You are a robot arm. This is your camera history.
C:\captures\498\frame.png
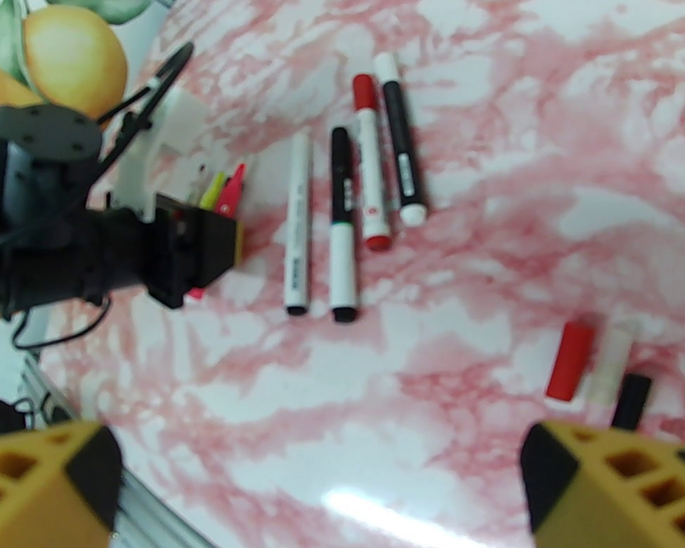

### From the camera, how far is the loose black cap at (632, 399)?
17.7 centimetres

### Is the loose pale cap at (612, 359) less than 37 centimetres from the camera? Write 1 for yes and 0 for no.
1

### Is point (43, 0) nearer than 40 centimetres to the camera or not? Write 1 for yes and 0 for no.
0

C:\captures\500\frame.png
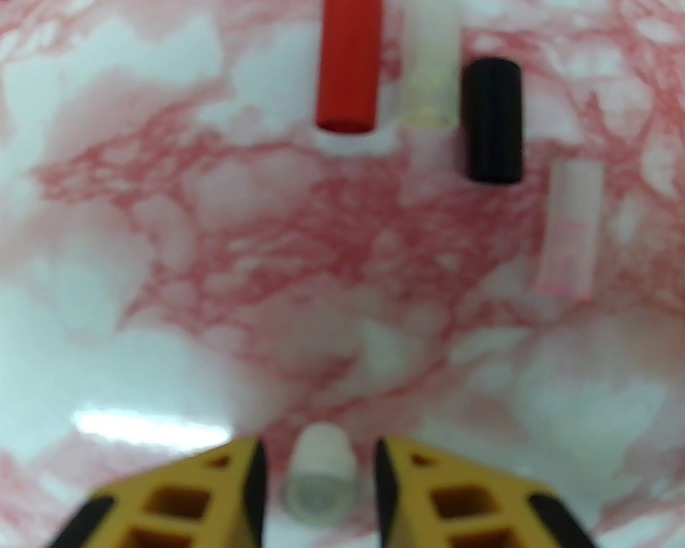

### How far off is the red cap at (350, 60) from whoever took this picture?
10.5 centimetres

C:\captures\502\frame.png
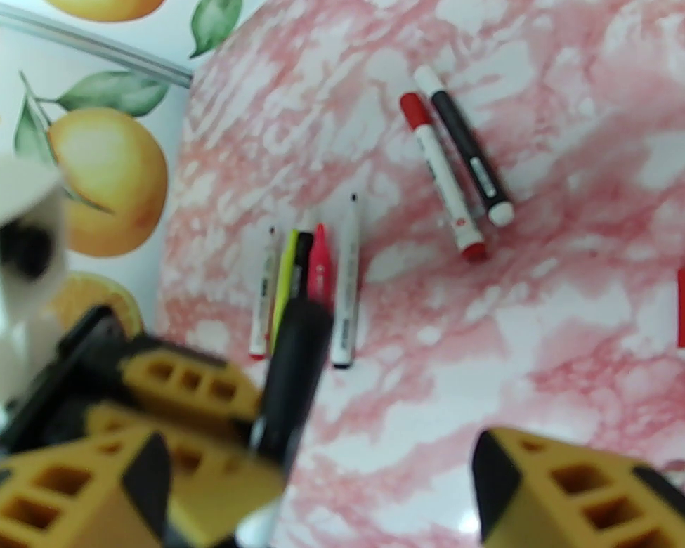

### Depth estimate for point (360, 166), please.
38.5 centimetres

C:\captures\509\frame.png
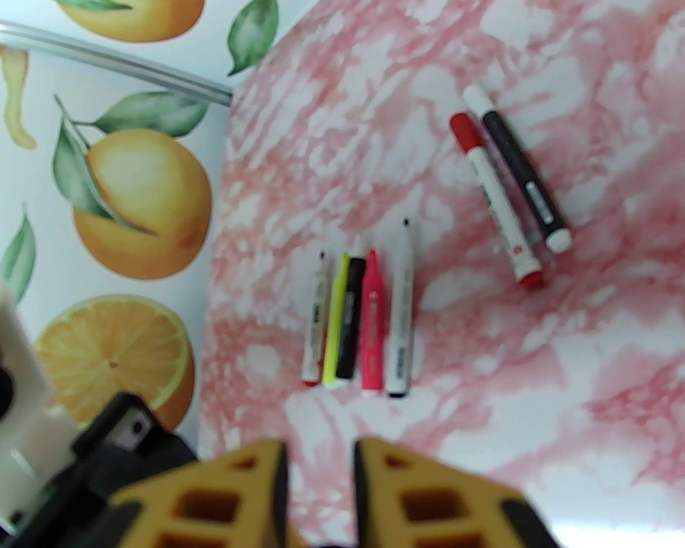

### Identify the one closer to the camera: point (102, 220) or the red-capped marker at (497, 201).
the red-capped marker at (497, 201)

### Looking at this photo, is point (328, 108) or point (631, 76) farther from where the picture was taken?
point (328, 108)

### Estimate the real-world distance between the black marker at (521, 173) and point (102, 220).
68.5 centimetres

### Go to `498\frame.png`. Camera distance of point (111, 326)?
48.9 centimetres

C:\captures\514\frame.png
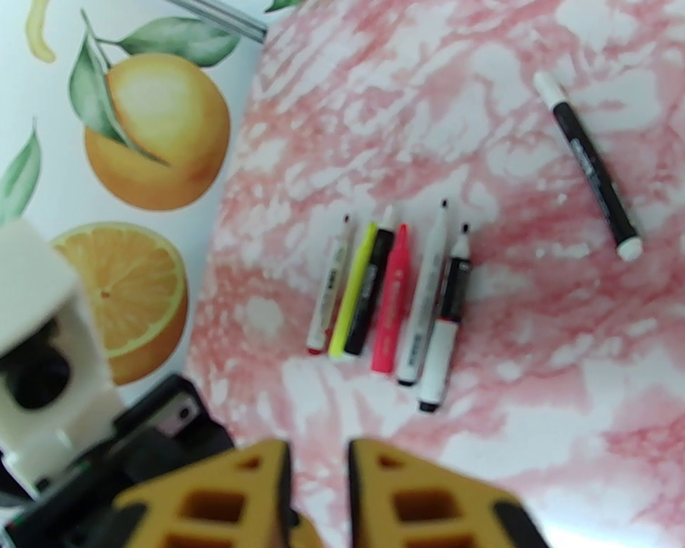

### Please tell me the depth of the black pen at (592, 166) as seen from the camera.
23.9 centimetres

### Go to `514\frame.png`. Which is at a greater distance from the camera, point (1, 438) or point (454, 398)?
point (454, 398)

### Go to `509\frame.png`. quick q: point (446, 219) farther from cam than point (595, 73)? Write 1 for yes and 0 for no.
1

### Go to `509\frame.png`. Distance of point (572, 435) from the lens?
23.0 centimetres

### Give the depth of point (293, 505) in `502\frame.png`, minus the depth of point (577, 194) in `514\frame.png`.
11.8 centimetres

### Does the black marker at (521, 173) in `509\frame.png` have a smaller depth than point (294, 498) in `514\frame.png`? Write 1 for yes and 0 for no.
1

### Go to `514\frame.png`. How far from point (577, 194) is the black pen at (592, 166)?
2.5 centimetres

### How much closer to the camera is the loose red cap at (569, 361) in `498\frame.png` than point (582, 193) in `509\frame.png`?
4.8 centimetres

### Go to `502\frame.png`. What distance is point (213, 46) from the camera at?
76.6 centimetres

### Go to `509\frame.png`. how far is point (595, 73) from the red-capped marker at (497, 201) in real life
10.8 centimetres

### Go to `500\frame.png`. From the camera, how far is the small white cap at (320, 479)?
9.7 centimetres

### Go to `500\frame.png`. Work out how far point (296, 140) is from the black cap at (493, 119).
5.1 centimetres

